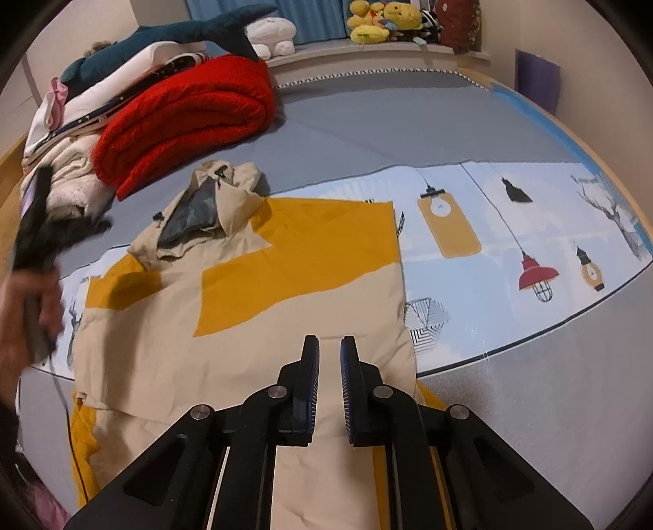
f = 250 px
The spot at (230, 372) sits 24.6 cm from the camera.
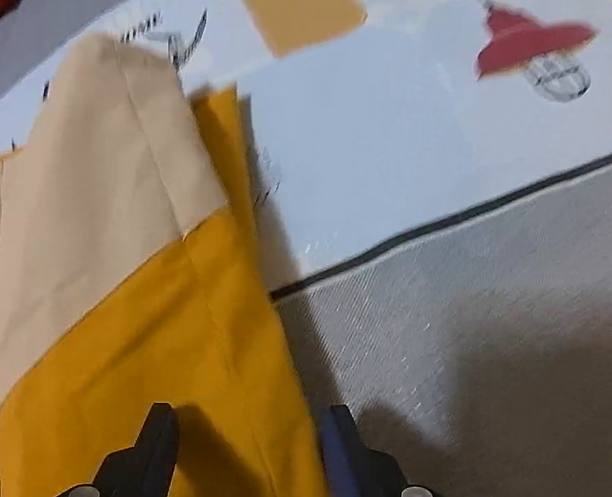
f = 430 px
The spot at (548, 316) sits 14.3 cm from the camera.
